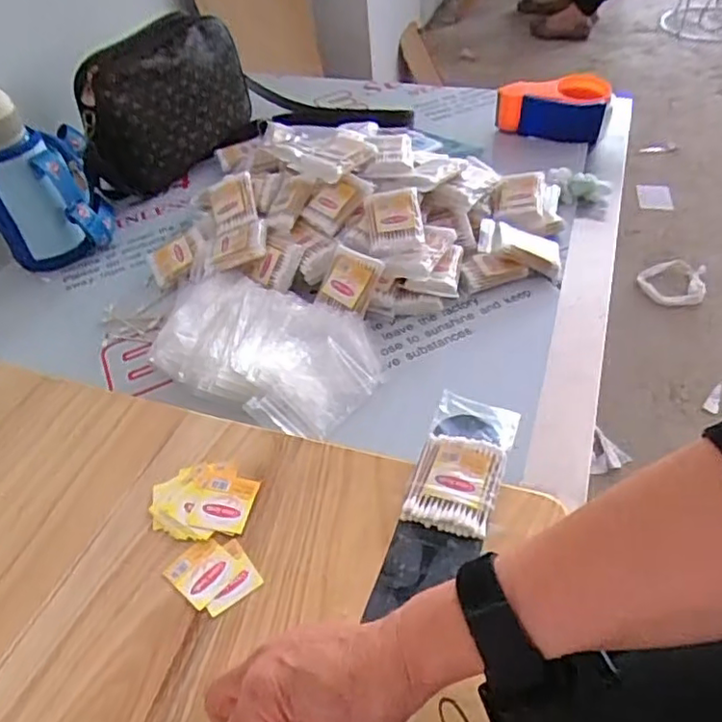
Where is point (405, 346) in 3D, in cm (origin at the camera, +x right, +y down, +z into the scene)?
(4.7, -1.6, 64.7)

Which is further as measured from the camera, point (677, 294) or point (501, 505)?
point (677, 294)

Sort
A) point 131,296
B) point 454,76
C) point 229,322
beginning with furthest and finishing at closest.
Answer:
1. point 454,76
2. point 131,296
3. point 229,322

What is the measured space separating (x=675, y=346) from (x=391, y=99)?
0.722 m

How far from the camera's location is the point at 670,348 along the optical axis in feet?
3.979

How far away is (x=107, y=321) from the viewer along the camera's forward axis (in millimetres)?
708

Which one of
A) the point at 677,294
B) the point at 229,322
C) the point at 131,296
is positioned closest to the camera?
the point at 229,322

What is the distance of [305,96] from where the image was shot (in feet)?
3.605

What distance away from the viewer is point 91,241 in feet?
2.521

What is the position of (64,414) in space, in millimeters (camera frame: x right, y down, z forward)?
(-257, 46, 536)

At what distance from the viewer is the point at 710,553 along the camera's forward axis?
251mm

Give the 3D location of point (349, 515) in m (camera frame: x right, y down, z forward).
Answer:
(-0.008, 0.113, 0.454)

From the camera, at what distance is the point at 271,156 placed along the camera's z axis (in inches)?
30.67

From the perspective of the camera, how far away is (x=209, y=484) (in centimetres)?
47.4

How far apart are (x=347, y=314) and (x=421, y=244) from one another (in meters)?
0.111

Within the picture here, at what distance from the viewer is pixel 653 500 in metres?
0.277

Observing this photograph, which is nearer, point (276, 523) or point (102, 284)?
point (276, 523)

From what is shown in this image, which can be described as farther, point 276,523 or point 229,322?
point 229,322

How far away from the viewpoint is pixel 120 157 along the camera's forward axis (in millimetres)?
847

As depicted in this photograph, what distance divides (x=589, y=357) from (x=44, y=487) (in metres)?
0.507

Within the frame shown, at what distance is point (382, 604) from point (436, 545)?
55mm

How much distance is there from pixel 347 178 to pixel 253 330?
218 millimetres

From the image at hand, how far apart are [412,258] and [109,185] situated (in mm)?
465
